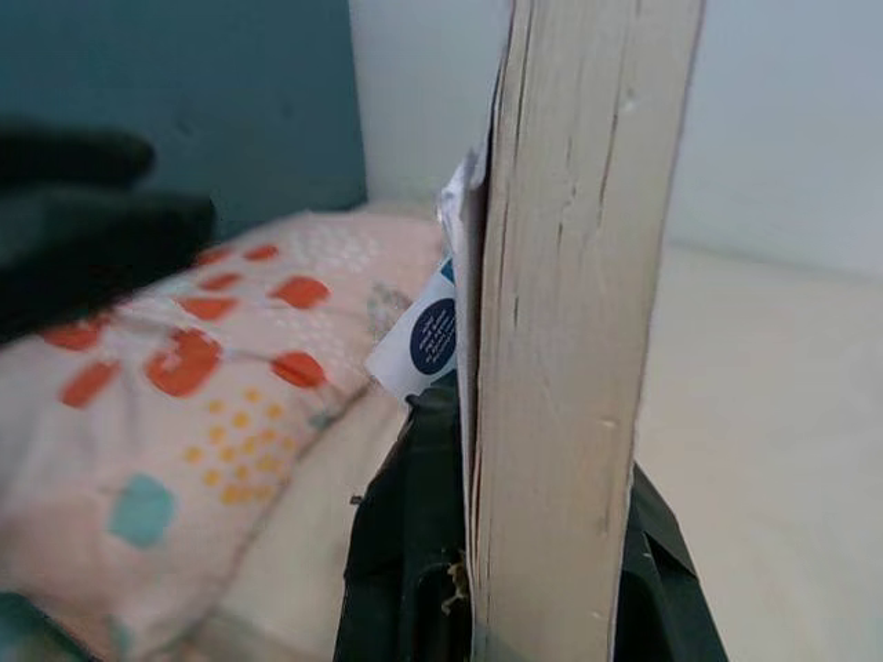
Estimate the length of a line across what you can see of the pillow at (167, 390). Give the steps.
True size: about 54.9 cm
Edge pixels: (25, 593), (290, 216)
Size in pixels = sqrt((290 - 25)^2 + (593 - 216)^2) = 461 px
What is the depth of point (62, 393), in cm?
51.8
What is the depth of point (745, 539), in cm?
48.8
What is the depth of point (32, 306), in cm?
11.2
